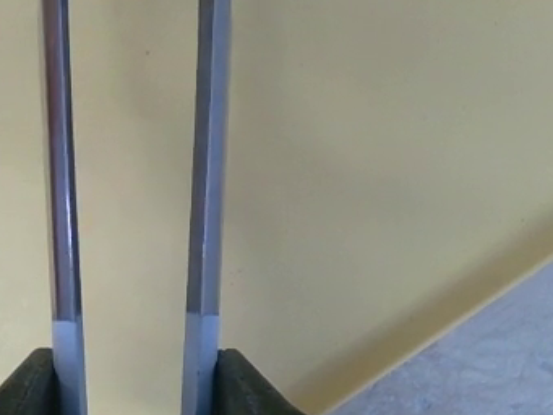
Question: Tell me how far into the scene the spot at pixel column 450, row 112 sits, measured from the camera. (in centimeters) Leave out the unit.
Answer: 22.9

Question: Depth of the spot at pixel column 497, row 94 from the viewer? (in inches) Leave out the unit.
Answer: 9.1

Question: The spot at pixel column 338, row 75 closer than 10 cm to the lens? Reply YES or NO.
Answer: NO

